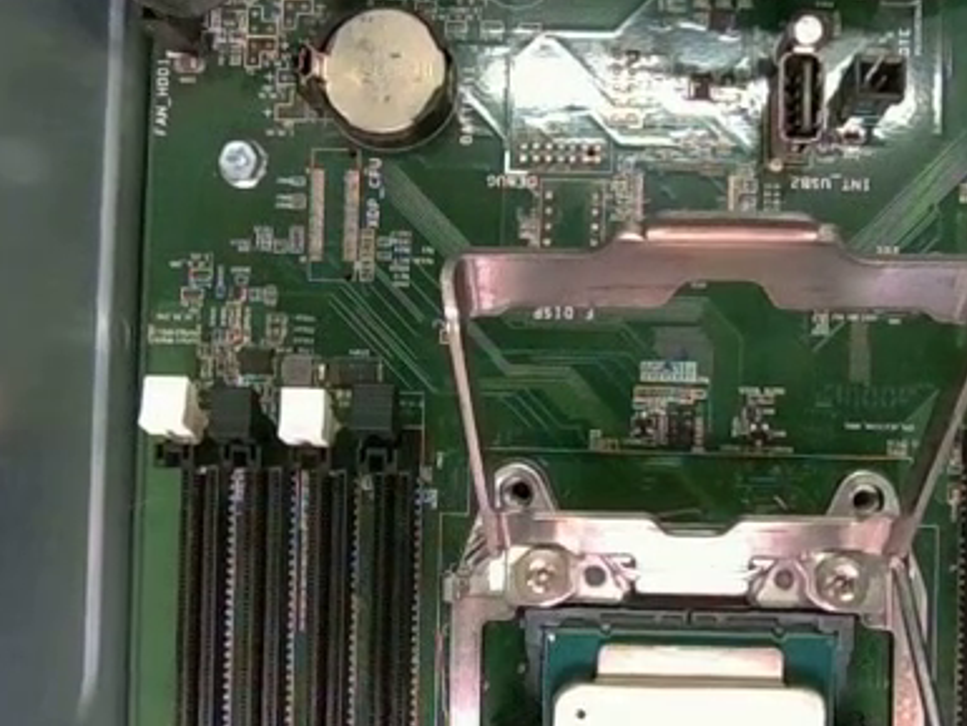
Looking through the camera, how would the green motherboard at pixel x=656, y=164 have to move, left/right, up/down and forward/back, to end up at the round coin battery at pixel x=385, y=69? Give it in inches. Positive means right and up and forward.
[-1.7, 0.6, -0.2]
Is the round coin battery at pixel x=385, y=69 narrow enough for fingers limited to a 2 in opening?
yes
